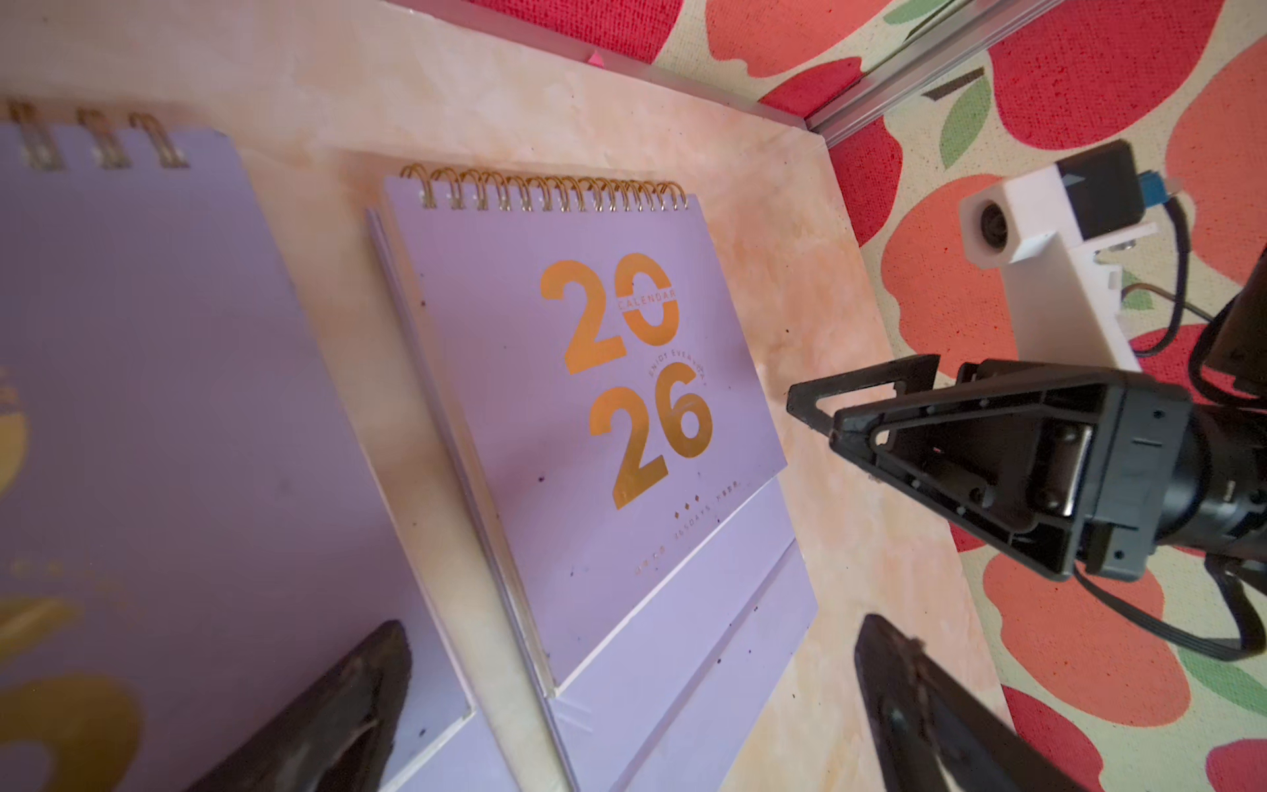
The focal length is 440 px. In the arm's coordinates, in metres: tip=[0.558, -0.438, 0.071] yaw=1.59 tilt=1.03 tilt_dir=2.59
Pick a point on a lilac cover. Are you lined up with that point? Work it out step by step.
Lilac cover: at (596, 554)
Going straight down, the gripper lands at: (542, 622)
Gap right in the picture ≈ 0.018 m
Gap up in the picture ≈ 0.016 m
Picture right, in the arm's axes = (cos(yaw), sin(yaw)) = (cos(1.59), sin(1.59)) = (-0.019, 1.000)
Picture up, in the arm's axes = (-sin(yaw), cos(yaw)) = (-1.000, -0.019)
Move = gap right × picture right + gap up × picture up = 0.018 × (-0.019, 1.000) + 0.016 × (-1.000, -0.019) = (-0.016, 0.018) m
New position = tip + move = (0.558, -0.438) + (-0.016, 0.018) = (0.542, -0.420) m
Length of the move = √((-0.016)² + 0.018²) = 0.024 m
Lined up (within 0.02 m)? 0.024 ≥ 0.02, so no
